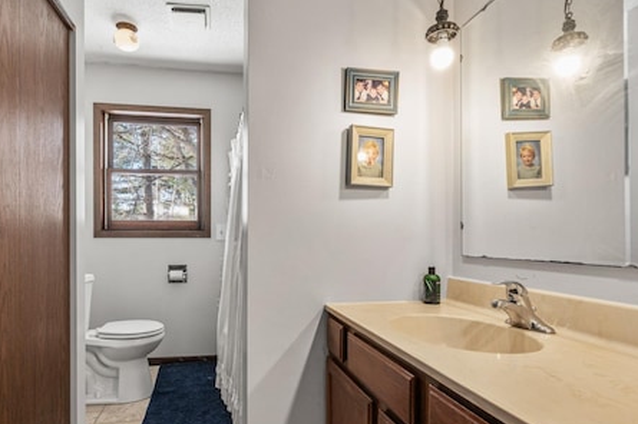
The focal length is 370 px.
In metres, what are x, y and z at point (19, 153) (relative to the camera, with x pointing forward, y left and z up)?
(1.22, 1.10, 0.22)

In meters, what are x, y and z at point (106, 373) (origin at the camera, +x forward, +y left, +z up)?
(2.15, 1.40, -1.06)

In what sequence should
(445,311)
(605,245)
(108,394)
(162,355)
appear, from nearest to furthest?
(605,245), (445,311), (108,394), (162,355)

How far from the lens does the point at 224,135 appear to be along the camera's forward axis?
10.2ft

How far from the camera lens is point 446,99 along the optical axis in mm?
1805

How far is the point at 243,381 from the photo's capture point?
1.53 meters

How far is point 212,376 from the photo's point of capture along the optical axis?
2631mm

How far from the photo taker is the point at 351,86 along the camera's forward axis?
1646mm

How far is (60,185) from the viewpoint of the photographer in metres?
1.56

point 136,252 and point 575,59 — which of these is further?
point 136,252

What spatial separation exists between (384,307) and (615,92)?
96 cm

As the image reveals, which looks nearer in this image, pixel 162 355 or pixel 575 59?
pixel 575 59

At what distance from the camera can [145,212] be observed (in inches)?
116

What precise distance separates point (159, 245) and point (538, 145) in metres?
2.57

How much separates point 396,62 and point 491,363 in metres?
1.31

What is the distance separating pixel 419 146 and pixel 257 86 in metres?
0.76

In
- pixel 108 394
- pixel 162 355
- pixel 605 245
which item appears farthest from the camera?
pixel 162 355

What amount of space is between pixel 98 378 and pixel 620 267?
2.64 metres

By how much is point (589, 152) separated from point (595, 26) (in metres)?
0.36

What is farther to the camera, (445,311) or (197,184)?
(197,184)

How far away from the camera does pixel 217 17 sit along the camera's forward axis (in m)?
2.46

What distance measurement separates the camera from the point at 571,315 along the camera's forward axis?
1.21 metres

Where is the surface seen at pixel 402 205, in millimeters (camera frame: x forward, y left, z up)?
(1706, -346, 20)
